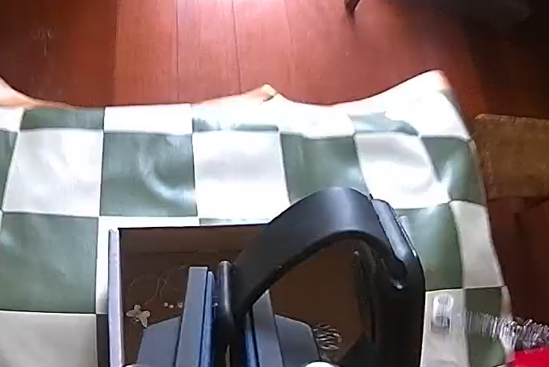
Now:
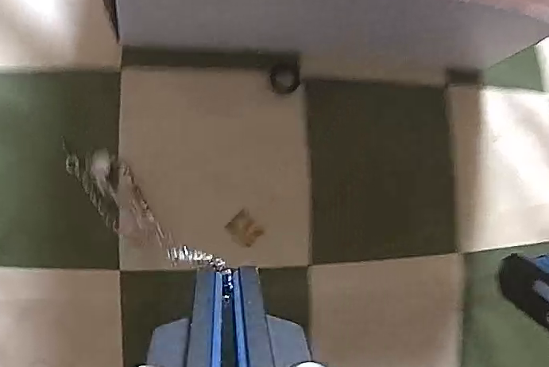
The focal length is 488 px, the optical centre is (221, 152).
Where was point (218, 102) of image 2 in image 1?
out of view
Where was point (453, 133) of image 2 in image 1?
out of view
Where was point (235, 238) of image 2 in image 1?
out of view
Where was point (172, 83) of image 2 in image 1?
out of view
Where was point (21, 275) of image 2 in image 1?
out of view
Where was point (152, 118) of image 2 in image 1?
out of view
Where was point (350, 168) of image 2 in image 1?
out of view
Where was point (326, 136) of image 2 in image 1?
out of view
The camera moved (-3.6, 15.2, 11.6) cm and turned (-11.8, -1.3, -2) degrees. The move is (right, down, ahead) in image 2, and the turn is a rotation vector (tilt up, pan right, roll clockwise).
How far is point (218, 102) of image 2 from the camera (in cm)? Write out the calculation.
In image 1: out of view, so can't triangulate
Estimated depth ≈ 19.7 cm
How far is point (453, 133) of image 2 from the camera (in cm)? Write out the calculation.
In image 1: out of view, so can't triangulate
Estimated depth ≈ 21.3 cm
